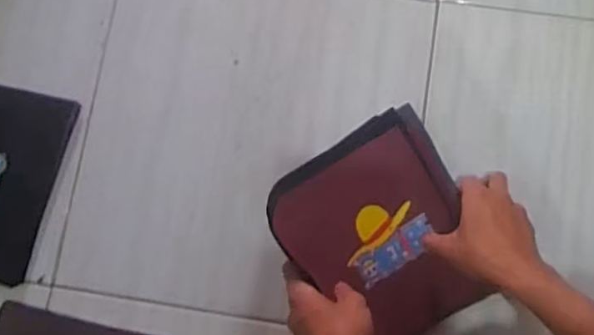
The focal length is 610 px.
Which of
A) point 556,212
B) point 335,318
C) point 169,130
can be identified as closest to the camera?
point 335,318

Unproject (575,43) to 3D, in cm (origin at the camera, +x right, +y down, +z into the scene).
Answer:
(33.1, -14.8, 69.4)

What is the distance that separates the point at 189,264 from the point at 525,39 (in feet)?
1.554

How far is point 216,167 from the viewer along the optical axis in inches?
28.90

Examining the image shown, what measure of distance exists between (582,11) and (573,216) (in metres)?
0.245

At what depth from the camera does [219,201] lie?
72.6 cm

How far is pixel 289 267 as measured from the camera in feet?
2.084

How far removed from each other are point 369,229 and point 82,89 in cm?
38.9

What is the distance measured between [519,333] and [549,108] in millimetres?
256

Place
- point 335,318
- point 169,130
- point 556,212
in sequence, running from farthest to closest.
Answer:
point 169,130
point 556,212
point 335,318

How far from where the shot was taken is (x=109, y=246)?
0.735 meters

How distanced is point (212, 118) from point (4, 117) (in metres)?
0.250

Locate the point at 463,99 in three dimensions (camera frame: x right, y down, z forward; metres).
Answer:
(0.197, -0.080, 0.703)

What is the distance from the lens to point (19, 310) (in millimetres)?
727

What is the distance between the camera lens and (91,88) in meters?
0.766

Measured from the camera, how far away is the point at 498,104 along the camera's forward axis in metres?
0.698

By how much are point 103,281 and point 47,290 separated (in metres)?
0.064

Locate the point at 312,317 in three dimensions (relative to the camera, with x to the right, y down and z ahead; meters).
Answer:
(0.015, 0.135, 0.566)

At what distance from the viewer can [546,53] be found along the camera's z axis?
27.41 inches

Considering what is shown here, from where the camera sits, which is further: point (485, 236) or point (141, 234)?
point (141, 234)

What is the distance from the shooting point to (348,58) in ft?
2.380

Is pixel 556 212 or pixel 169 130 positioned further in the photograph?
pixel 169 130

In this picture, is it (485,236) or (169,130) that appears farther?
(169,130)
